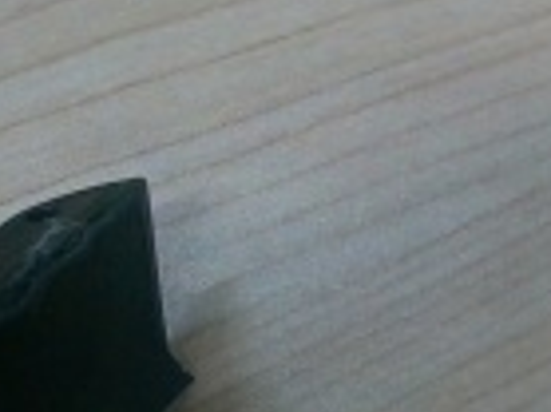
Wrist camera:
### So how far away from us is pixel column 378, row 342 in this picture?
9.8 centimeters

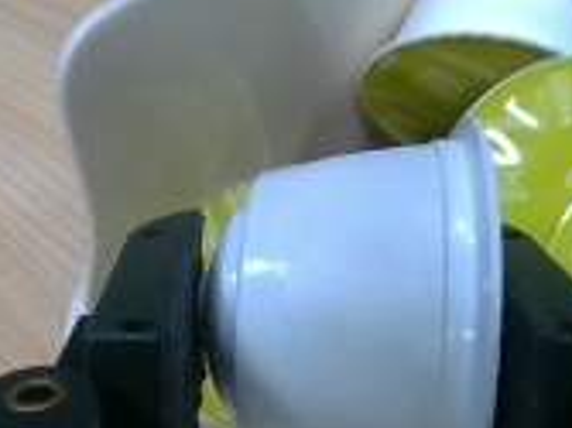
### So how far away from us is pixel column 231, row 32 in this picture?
13.0 centimeters

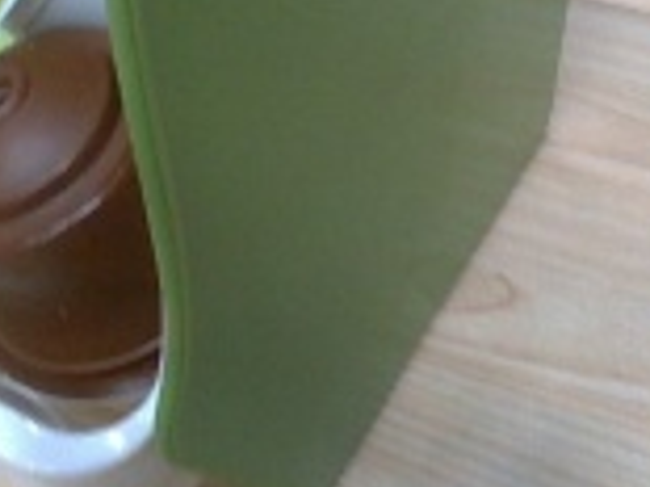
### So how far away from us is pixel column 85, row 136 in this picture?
11.9 centimeters

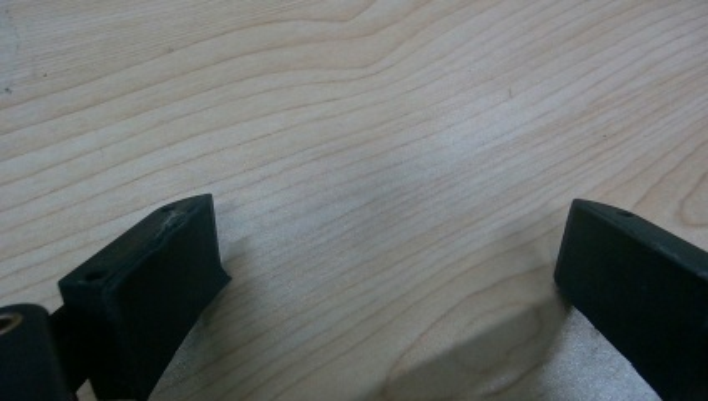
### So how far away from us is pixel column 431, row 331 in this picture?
9.1 centimeters

